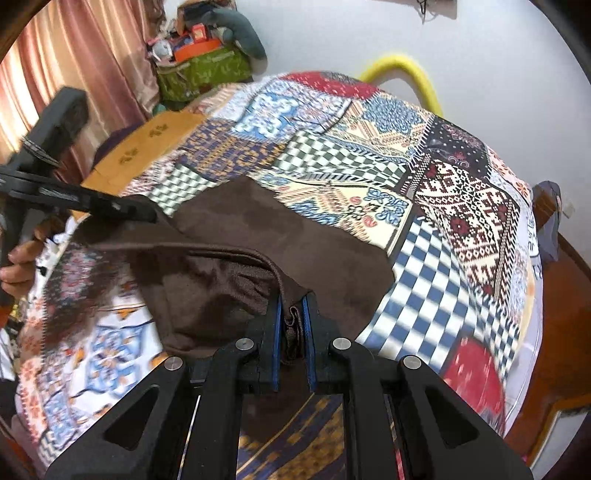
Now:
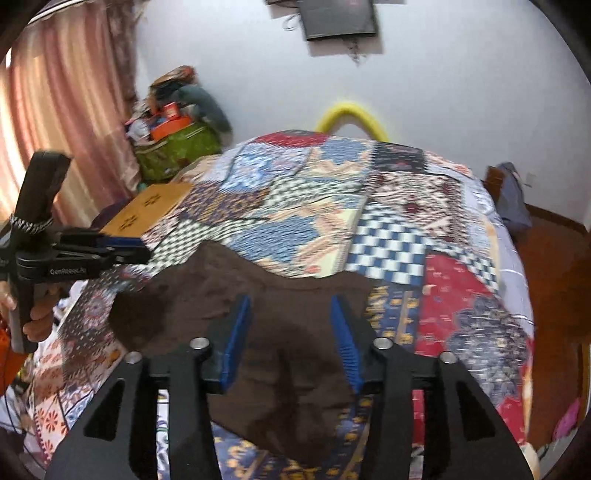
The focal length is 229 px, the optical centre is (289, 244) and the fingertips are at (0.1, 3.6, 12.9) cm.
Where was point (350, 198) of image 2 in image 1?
[391, 201]
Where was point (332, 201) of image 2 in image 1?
[366, 197]
